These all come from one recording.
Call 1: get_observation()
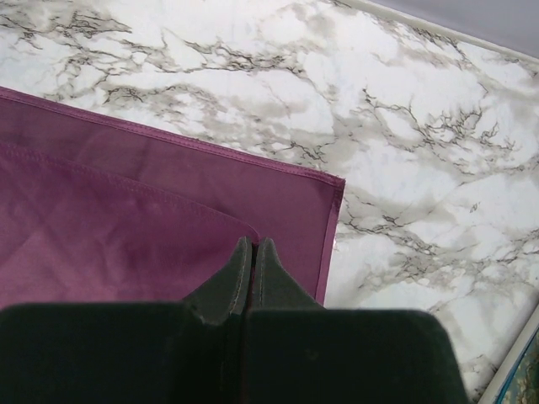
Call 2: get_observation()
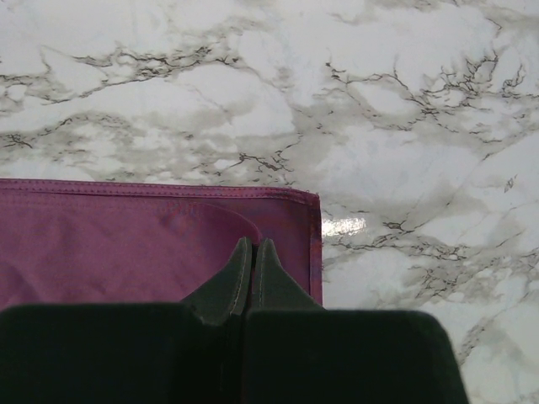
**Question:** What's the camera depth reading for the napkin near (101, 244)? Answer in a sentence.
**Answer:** Its depth is about 19.4 cm.

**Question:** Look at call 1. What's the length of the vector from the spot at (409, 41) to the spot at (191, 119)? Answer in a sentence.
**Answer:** My estimate is 23.4 cm.

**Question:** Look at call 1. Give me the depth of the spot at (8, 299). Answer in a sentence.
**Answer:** I'd estimate 21.8 cm.

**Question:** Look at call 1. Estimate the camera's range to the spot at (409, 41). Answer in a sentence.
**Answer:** The camera is 32.9 cm from the spot at (409, 41).

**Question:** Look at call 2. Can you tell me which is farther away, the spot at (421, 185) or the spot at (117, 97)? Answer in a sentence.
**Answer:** The farther one is the spot at (421, 185).

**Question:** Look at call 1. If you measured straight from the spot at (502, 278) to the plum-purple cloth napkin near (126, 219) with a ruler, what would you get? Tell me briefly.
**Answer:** Looks like 37.6 cm.

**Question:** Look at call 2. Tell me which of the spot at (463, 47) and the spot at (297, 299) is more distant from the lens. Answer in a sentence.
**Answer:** The spot at (463, 47) sits farther back.

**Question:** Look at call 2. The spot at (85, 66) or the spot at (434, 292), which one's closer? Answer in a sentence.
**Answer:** The spot at (85, 66) is in front.

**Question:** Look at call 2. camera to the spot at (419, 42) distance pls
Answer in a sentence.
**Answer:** It's about 25.0 cm away.

